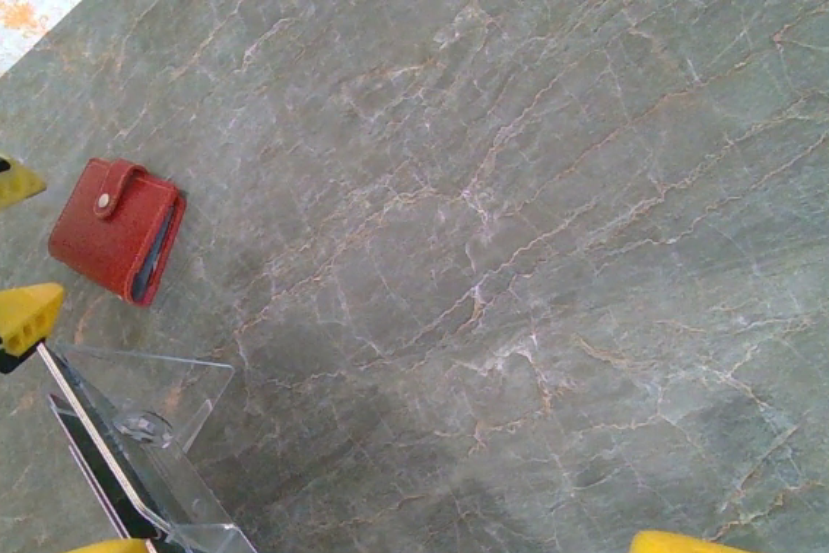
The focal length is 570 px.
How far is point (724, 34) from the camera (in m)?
0.202
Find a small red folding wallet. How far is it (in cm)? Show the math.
Position in the image: (113, 234)
Edge pixels: (93, 281), (149, 175)
Apparent size = sqrt((149 - 93)^2 + (281 - 175)^2) = 120 px
True size ≈ 7.6 cm
Distance from the camera = focal length * true size / apparent size = 570 * 7.6 / 120 = 36.1 cm
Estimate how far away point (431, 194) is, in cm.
25.9
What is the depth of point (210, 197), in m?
0.338
